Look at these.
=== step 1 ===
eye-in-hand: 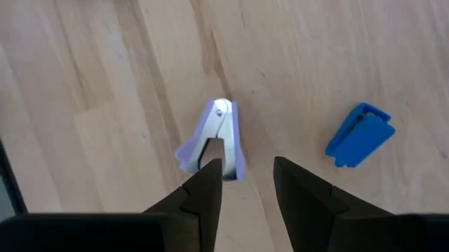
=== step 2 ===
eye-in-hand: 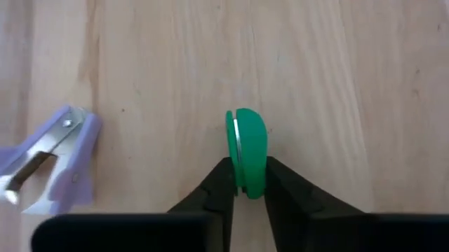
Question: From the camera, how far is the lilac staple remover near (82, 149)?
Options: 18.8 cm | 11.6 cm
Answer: 11.6 cm

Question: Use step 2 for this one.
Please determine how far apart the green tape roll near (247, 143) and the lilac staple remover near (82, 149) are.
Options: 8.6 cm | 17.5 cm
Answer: 8.6 cm

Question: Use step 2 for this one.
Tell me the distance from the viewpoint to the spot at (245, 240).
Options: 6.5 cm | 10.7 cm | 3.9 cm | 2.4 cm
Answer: 10.7 cm

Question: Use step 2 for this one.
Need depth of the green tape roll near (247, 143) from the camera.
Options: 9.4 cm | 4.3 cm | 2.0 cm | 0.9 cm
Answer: 9.4 cm

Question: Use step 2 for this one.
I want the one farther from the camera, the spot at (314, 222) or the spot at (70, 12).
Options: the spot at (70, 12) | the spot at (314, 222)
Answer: the spot at (70, 12)

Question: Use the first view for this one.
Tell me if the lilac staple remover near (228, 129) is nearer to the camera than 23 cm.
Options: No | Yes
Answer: Yes

